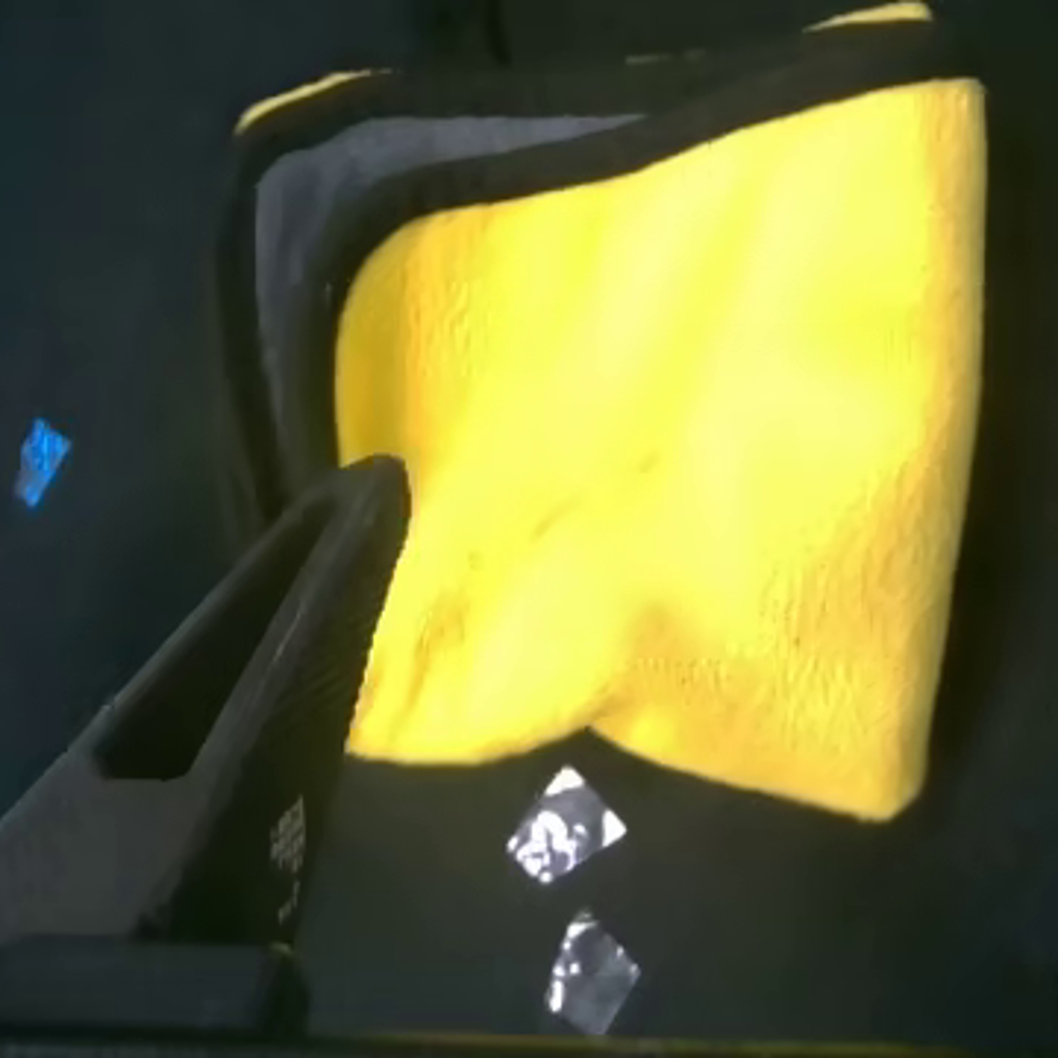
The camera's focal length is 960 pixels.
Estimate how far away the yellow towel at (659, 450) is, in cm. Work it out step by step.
Actual size ≈ 11.9 cm
Edges: (659, 163), (659, 762)
Size in pixels = 762 - 163 = 599 px
Distance = focal length × actual size / size in pixels = 960 × 11.9 / 599 = 19.1 cm
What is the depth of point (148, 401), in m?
0.274
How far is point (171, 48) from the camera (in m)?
0.265
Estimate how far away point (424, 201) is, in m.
0.195
